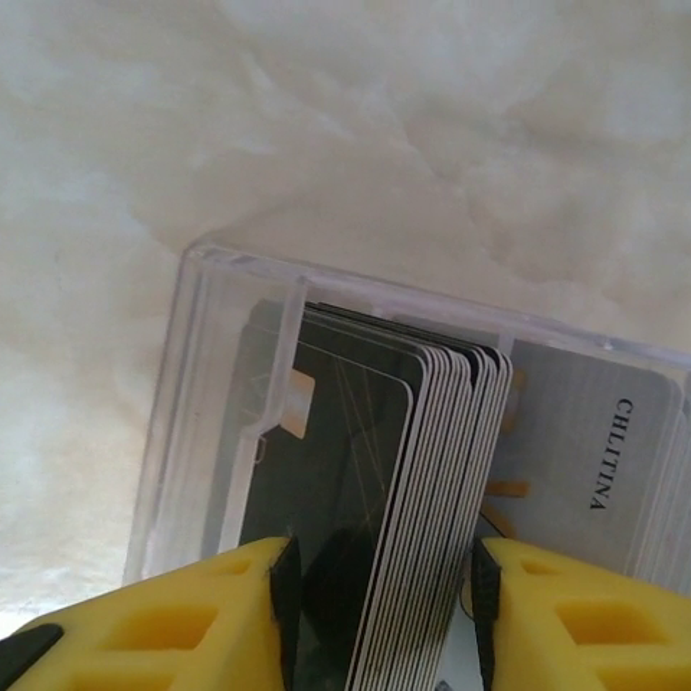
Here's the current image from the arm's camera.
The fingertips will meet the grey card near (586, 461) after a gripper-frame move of 2.9 cm right, 2.1 cm up and 0.0 cm back.
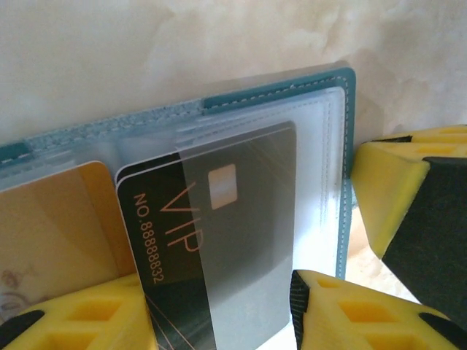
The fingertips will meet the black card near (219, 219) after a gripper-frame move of 0.3 cm left, 2.5 cm up and 0.1 cm back.
